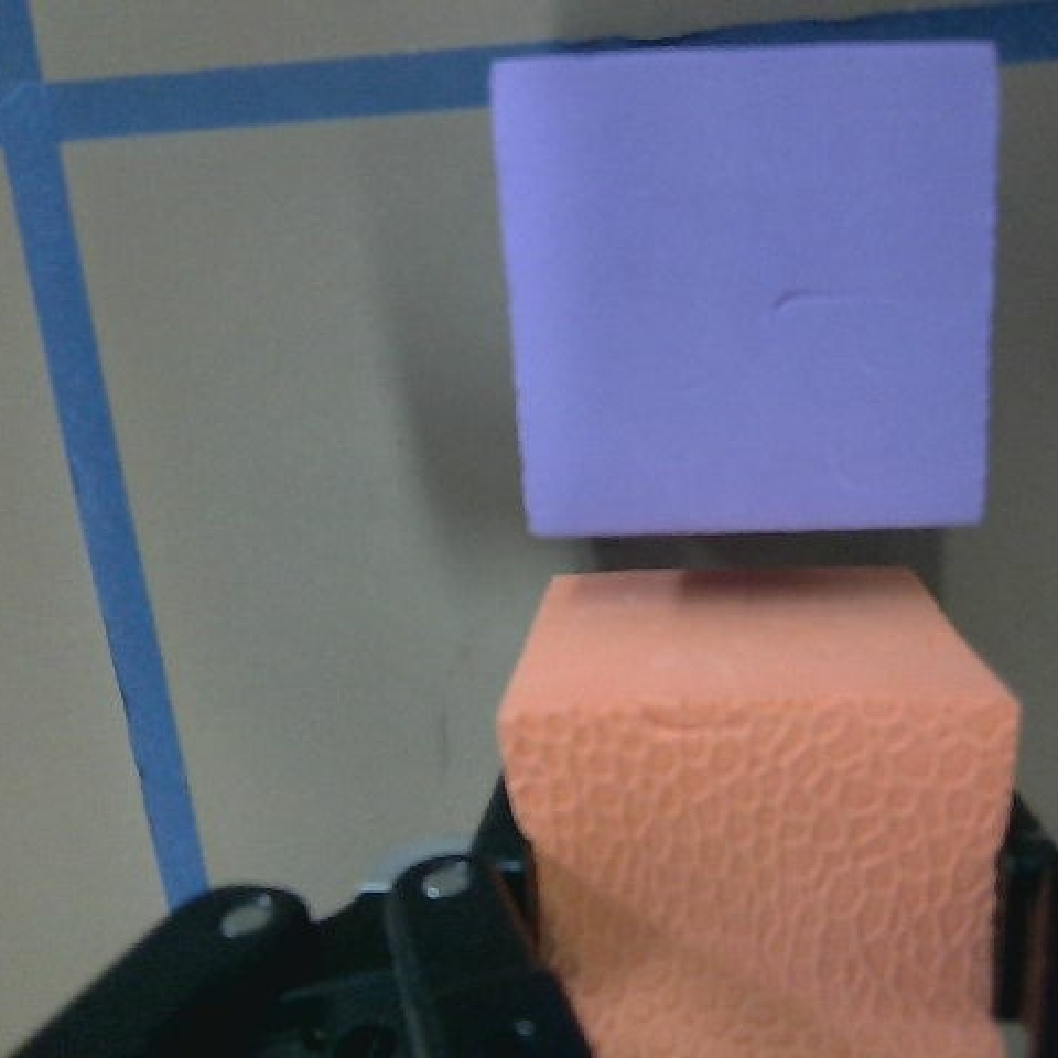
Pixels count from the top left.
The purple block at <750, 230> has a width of 0.06m.
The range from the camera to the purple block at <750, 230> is 0.12m.
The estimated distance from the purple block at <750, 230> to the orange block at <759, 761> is 0.06m.
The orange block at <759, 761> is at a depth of 0.12m.
